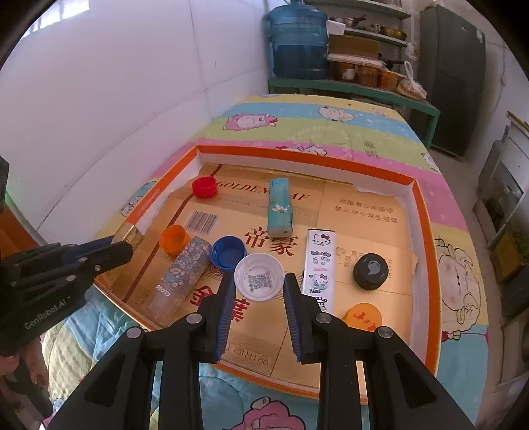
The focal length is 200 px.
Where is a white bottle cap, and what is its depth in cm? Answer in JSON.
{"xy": [260, 276], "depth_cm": 12.1}
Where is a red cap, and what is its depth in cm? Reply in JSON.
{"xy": [205, 186], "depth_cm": 23.3}
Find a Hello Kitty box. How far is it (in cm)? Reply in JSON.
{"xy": [319, 265], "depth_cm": 15.2}
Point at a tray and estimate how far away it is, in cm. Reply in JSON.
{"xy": [298, 154], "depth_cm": 23.1}
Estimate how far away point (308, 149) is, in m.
0.30
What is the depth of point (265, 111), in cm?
44.2
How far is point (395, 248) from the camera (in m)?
0.17
